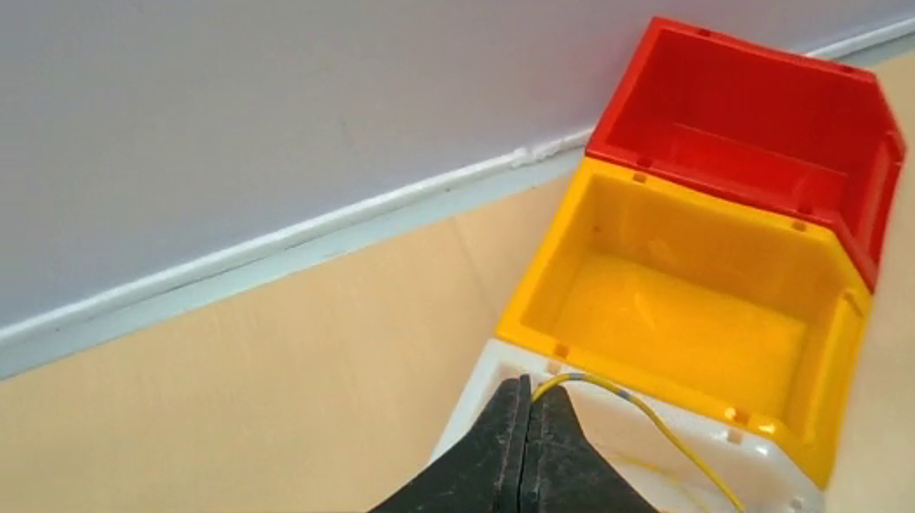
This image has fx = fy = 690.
camera fixed. does the yellow plastic bin at (725, 309) move left or right to get centred horizontally? Left
Vertically in the frame, which direction is the yellow plastic bin at (725, 309) from the adjoining white bin at (749, 459): down or up? Up
